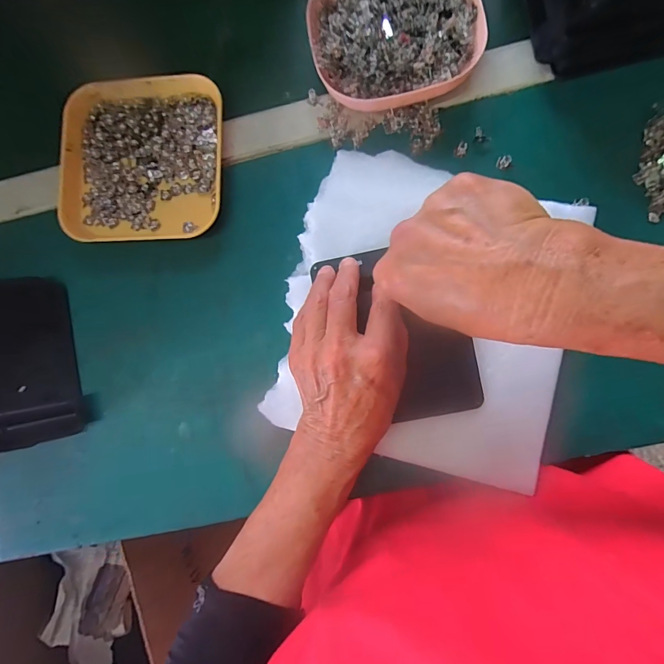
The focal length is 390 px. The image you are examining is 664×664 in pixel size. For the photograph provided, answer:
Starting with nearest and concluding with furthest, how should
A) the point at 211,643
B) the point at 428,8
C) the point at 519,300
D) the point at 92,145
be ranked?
1. the point at 519,300
2. the point at 211,643
3. the point at 428,8
4. the point at 92,145

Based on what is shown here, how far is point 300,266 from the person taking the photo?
333 mm

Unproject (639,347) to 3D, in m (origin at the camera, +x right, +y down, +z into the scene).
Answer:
(0.129, 0.007, 0.165)

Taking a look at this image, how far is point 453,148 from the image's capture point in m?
0.33

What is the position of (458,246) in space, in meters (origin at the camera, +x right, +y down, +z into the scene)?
(0.063, -0.042, 0.195)

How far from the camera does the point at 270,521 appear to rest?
0.886ft

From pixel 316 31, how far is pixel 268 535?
393mm

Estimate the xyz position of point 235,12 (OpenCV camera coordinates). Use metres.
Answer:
(-0.091, -0.301, 0.370)

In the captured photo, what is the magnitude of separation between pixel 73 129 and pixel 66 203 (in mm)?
67

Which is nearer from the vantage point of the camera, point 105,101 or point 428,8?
point 428,8

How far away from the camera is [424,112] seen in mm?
326

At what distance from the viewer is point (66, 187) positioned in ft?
1.14

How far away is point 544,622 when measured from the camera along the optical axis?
0.18 metres

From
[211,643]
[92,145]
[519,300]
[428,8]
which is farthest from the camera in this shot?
[92,145]

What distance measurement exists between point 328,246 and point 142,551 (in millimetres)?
427

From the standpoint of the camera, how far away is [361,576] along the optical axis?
0.25 m

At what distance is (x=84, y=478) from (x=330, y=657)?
264 millimetres

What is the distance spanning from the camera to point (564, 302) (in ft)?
0.56

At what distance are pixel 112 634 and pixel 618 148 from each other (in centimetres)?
112.0

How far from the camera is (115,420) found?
347mm

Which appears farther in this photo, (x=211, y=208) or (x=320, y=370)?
(x=211, y=208)

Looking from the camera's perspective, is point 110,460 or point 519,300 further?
point 110,460
